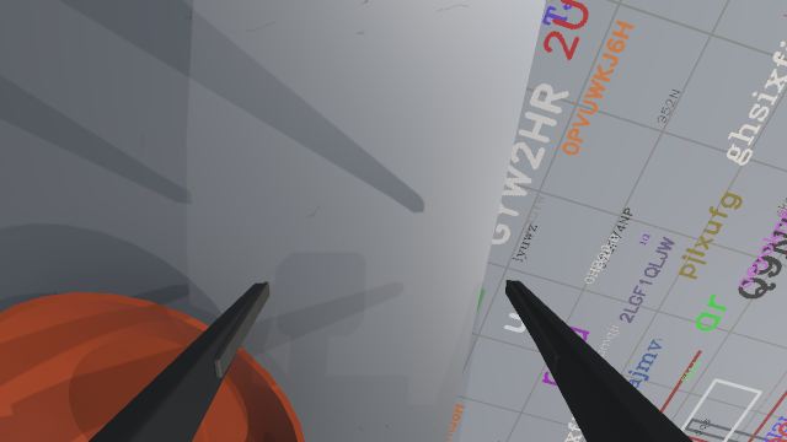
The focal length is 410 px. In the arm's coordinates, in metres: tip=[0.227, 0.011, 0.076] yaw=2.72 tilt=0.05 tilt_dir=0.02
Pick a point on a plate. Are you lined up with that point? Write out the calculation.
Plate: at (110, 362)
Spot straight below the gripper: (391, 253)
Gap right in the picture ≈ -0.125 m
Gap up in the picture ≈ -0.053 m
Picture right, in the arm's axes = (cos(yaw), sin(yaw)) = (cos(2.72), sin(2.72)) = (-0.912, 0.409)
Picture up, in the arm's axes = (-sin(yaw), cos(yaw)) = (-0.409, -0.912)
Move = gap right × picture right + gap up × picture up = -0.125 × (-0.912, 0.409) + (-0.053) × (-0.409, -0.912) = (0.136, -0.003) m
Goal = tip + move = (0.227, 0.011) + (0.136, -0.003) = (0.363, 0.008) m
Distance to move = √(0.136² + (-0.003)²) = 0.136 m
Lined up (within 0.02 m)? 0.136 ≥ 0.02, so no
